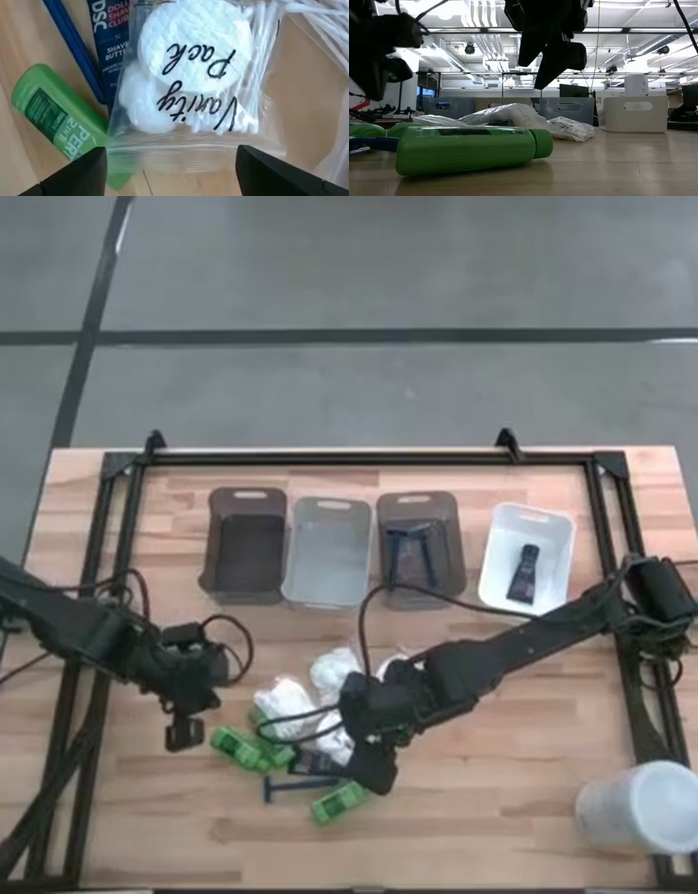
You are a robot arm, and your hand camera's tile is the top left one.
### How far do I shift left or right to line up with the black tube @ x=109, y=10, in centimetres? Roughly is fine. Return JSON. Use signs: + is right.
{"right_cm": -4}

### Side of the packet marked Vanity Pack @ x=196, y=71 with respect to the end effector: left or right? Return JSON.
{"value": "right"}

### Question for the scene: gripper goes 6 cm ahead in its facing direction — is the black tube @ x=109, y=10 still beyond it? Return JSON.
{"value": true}

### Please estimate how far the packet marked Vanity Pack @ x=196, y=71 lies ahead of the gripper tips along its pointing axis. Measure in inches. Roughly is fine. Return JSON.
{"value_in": 2}

